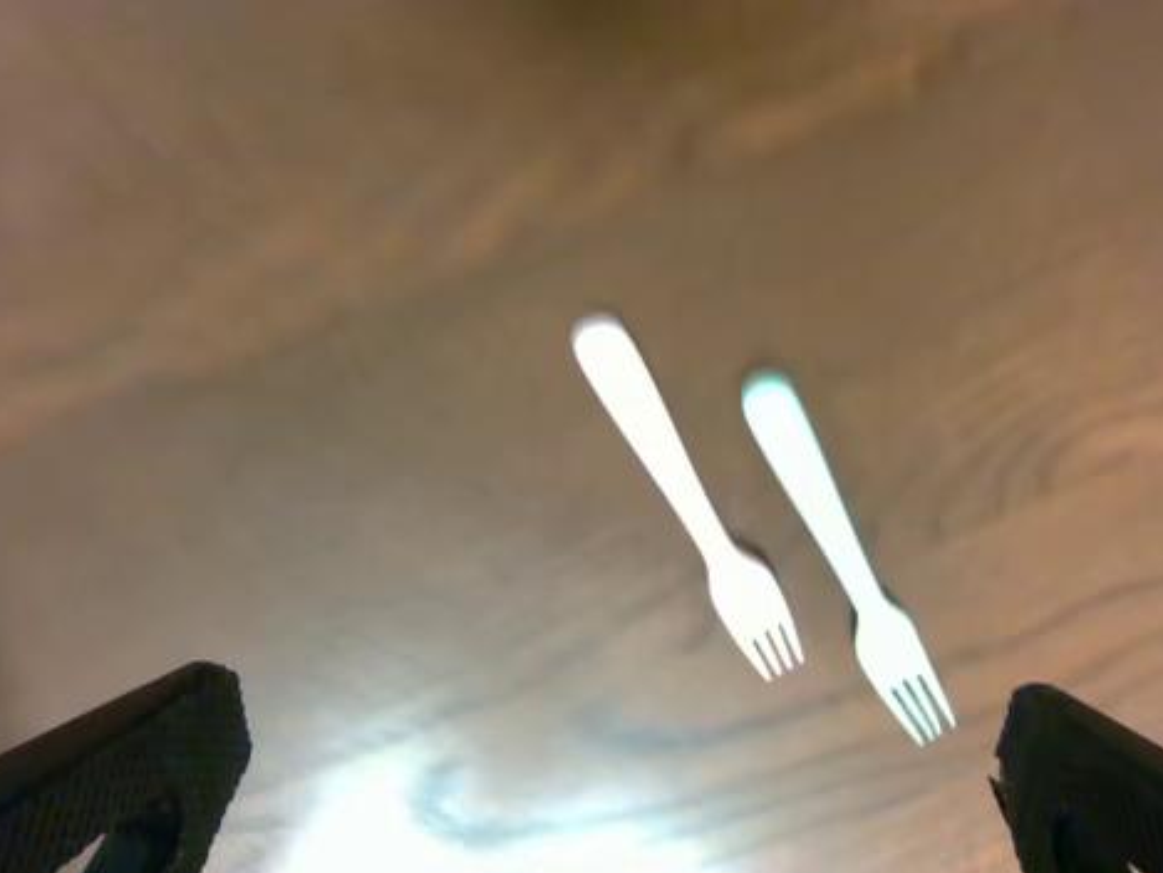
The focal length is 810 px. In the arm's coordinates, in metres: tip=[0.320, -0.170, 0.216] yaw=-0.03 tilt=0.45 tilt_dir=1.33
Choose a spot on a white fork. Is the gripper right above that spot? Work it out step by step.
White fork: pixel (747, 596)
Going straight down, the gripper lands at: (558, 535)
Error right in the picture ≈ 0.077 m
Error up in the picture ≈ -0.025 m
Picture right, in the arm's axes = (cos(yaw), sin(yaw)) = (cos(-0.03), sin(-0.03)) = (1.000, -0.030)
Picture up, in the arm's axes = (-sin(yaw), cos(yaw)) = (0.030, 1.000)
Move = error right × picture right + error up × picture up = 0.077 × (1.000, -0.030) + (-0.025) × (0.030, 1.000) = (0.076, -0.027) m
Target = tip + move = (0.320, -0.170) + (0.076, -0.027) = (0.396, -0.197) m
Length of the move = √(0.076² + (-0.027)²) = 0.081 m
Lined up (within 0.02 m)? 0.081 ≥ 0.02, so no
